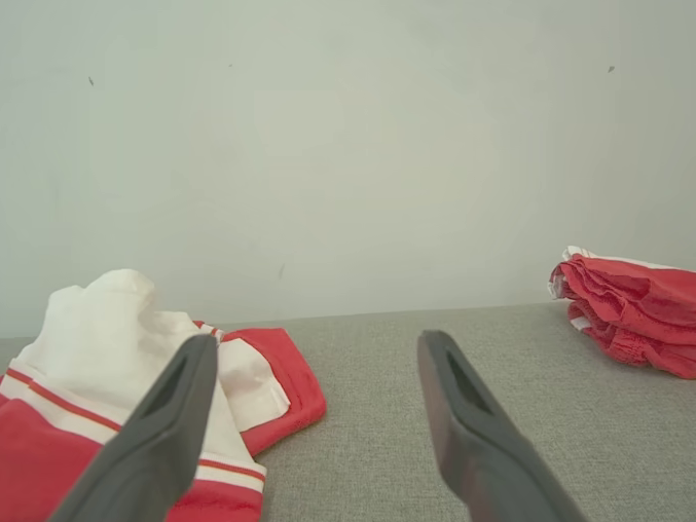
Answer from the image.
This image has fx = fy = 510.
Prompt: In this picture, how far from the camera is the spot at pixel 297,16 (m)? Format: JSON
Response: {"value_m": 0.571}

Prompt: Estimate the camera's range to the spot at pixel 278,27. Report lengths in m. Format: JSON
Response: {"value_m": 0.574}

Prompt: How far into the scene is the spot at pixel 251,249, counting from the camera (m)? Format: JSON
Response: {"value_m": 0.639}

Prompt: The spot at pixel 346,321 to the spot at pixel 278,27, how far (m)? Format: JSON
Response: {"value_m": 0.331}

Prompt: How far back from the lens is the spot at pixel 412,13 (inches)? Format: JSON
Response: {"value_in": 22.2}

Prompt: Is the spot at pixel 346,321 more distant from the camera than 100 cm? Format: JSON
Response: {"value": false}

